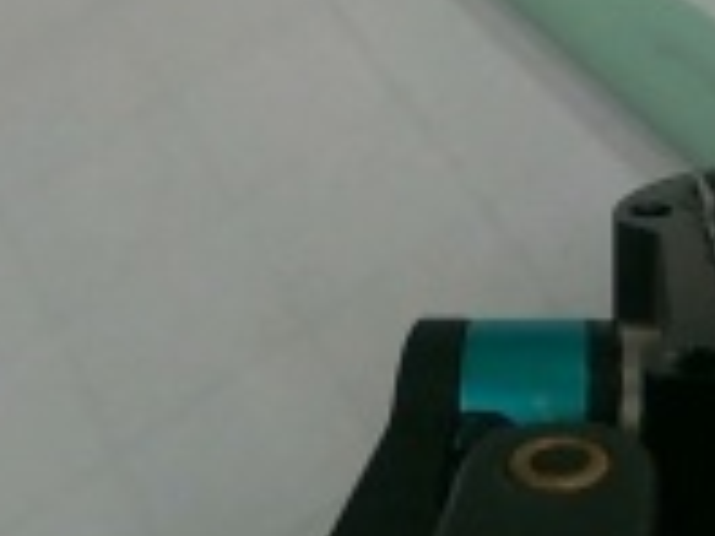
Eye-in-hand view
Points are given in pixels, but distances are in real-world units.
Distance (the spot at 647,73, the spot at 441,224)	30 mm
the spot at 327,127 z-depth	145 mm
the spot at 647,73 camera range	133 mm
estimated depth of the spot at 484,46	143 mm
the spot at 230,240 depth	143 mm
